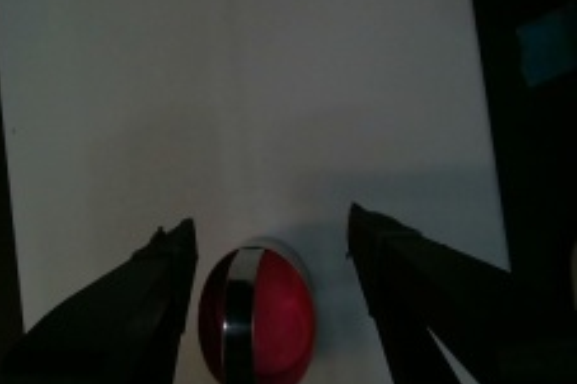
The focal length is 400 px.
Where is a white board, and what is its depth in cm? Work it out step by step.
Location: (207, 41)
Edge pixels: (11, 181), (489, 131)
Span in pixels = √((489 − 11)² + (181 − 131)²) = 481 px
Real span ≈ 24.3 cm
Depth = focal length × real span / span in pixels = 400 × 24.3 / 481 = 20.2 cm
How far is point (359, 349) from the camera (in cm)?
18.6
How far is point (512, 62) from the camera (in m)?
0.176
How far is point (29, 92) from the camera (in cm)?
21.7
